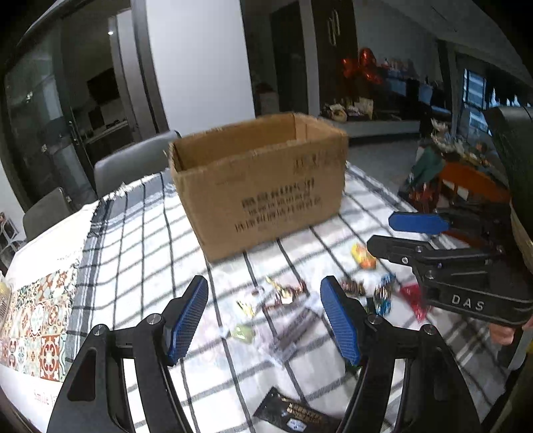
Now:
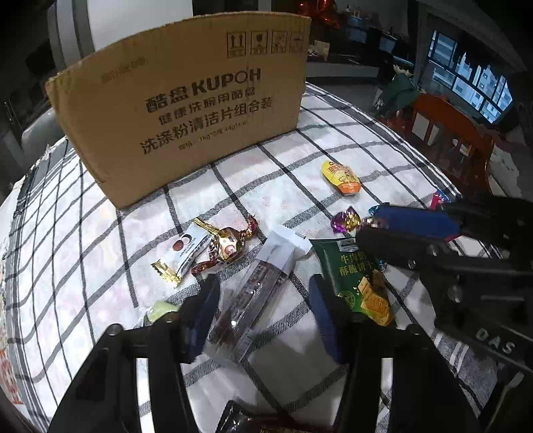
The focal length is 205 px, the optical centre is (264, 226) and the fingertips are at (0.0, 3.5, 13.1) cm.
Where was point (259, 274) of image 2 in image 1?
[303, 314]
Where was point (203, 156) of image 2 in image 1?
[272, 233]
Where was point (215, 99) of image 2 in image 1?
[284, 200]
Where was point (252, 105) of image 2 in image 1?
[308, 203]
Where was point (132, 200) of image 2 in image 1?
[220, 257]
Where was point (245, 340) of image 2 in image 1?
[290, 349]
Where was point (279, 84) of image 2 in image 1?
[326, 187]
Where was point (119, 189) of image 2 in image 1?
[213, 250]
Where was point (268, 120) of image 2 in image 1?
[318, 211]
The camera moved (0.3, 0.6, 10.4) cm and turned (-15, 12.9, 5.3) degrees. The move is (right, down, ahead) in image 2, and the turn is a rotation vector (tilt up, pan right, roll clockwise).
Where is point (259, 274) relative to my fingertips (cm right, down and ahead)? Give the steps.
Same point in image 1: (303, 314)
Lens distortion: too large to triangulate
Depth ≈ 13.2 cm
Right of the camera = (x - centre x) · depth / focal length = (259 - 264) · 13.2 / 205 = -0.3 cm
Down from the camera = (y - centre y) · depth / focal length = (274 - 226) · 13.2 / 205 = 3.1 cm
From the fingertips = (right, down, depth) - fingertips = (-0.3, 3.1, 13.2) - (0.0, 3.5, 13.1) = (-0.3, -0.4, 0.1) cm
Between the fingers? yes
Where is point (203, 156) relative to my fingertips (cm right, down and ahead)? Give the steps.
Same point in image 1: (272, 233)
Lens distortion: too large to triangulate
Depth ≈ 19.0 cm
Right of the camera ≈ -6.1 cm
Down from the camera ≈ -7.0 cm
From the fingertips = (right, down, depth) - fingertips = (-6.1, -7.0, 19.0) - (0.0, 3.5, 13.1) = (-6.1, -10.5, 5.9) cm
Between the fingers? no
